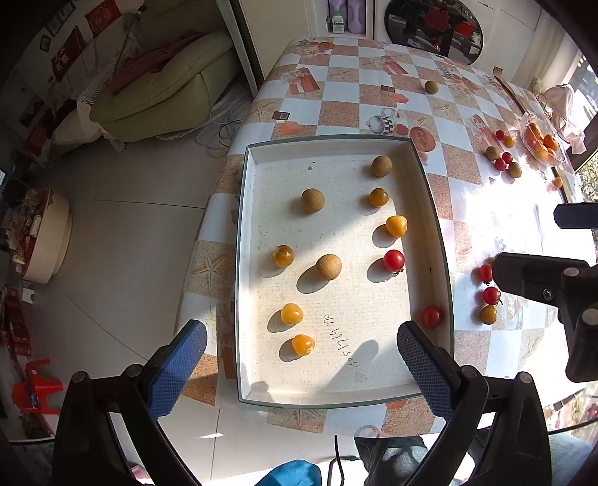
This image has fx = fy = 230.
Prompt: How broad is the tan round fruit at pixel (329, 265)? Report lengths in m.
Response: approx. 0.024 meters

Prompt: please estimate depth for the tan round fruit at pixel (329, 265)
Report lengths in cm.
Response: approx. 21.7 centimeters

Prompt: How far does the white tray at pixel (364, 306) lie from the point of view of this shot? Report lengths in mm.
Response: approx. 224 millimeters

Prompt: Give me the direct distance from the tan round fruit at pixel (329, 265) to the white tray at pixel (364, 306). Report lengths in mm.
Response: approx. 57 millimeters

